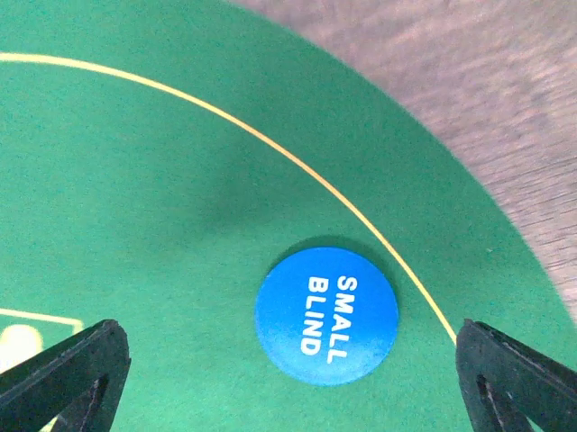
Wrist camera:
What distance is the blue disc marked SMALL BLIND at [326, 312] from the camera at? Report lengths in centimeters. Just the number. -> 12.0
Does the spot at [90, 59] lie beyond 10 cm of the camera? -> Yes.
how far is it the spot at [66, 66] to the green mat at [134, 179]
Report lengths in centimeters. Just the number. -> 5.0
How far from the camera would you say the green mat at [134, 179] is? Report lengths in centimeters. Just the number. -> 13.0
Depth reading at the spot at [110, 48]? Report lengths in centimeters. Just the number. -> 12.8
Is the spot at [135, 340] out past 20 cm from the camera? -> No.
What's the depth of the spot at [411, 256] in this frame? Report lengths in centimeters. Just the number. -> 12.0
